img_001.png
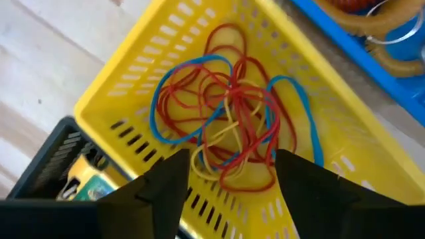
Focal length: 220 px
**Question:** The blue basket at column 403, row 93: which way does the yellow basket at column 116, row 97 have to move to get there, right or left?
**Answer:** Right

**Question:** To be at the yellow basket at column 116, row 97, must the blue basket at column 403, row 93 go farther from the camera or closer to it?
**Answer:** Farther

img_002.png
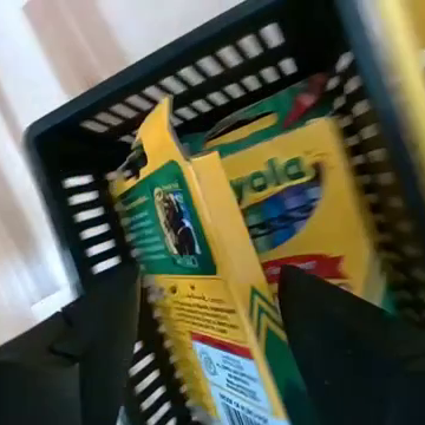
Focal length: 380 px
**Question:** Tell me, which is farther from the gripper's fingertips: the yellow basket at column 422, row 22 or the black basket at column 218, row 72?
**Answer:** The yellow basket

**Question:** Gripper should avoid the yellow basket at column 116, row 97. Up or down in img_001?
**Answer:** Down

